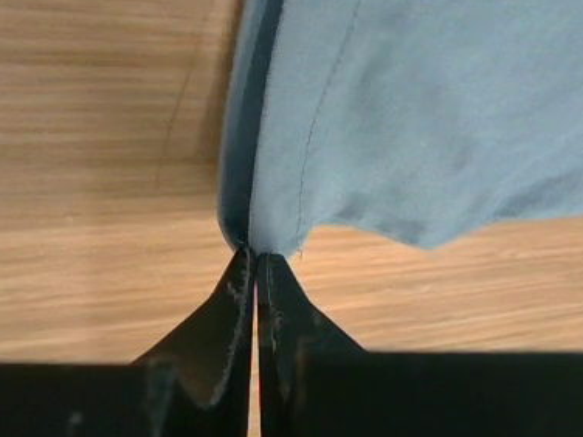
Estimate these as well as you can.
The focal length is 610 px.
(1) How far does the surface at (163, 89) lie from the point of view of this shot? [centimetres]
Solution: 12.3 cm, roughly.
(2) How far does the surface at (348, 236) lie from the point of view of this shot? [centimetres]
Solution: 18.9 cm, roughly.
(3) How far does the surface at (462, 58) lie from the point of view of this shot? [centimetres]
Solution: 14.1 cm, roughly.
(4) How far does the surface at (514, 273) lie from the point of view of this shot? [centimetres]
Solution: 24.8 cm, roughly.
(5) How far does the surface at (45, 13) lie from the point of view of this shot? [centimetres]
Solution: 10.3 cm, roughly.
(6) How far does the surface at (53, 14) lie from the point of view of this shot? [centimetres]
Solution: 10.3 cm, roughly.
